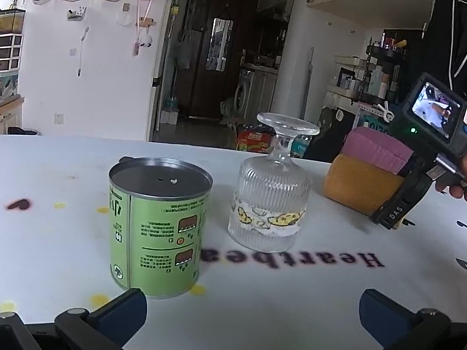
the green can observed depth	19 centimetres
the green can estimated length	10 centimetres
